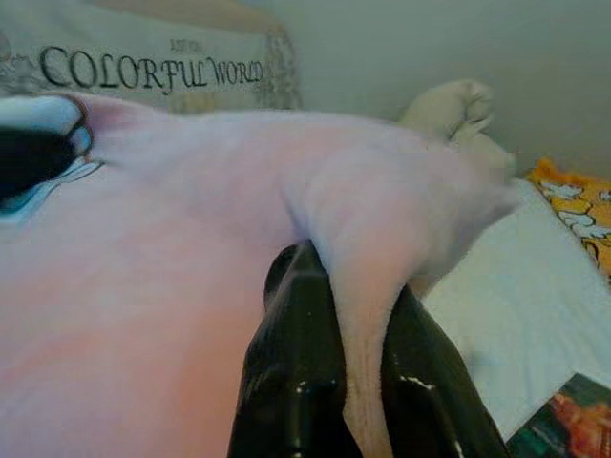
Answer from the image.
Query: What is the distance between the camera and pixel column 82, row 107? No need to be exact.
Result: Approximately 18 cm.
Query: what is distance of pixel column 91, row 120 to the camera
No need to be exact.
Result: Approximately 18 cm.
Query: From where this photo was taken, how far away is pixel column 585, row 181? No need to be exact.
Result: Approximately 117 cm.
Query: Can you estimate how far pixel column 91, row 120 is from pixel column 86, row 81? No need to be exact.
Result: Approximately 57 cm.
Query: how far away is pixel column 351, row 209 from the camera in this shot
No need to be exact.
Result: Approximately 8 cm.
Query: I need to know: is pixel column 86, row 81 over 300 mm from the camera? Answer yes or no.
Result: Yes.
